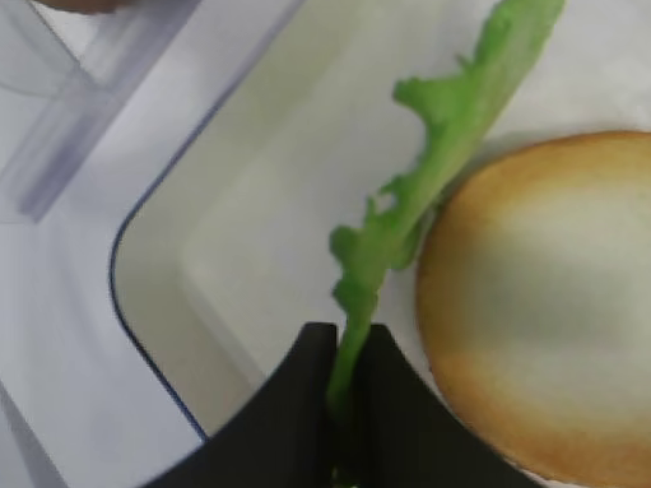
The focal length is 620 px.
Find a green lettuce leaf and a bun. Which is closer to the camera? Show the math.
Green lettuce leaf: at (452, 148), depth ≈ 14.0 cm
Bun: at (593, 312), depth ≈ 16.3 cm
Comparison: 14.0 < 16.3
Closer: green lettuce leaf
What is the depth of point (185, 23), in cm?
24.3
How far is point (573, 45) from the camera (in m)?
0.180
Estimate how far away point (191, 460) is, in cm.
7.1
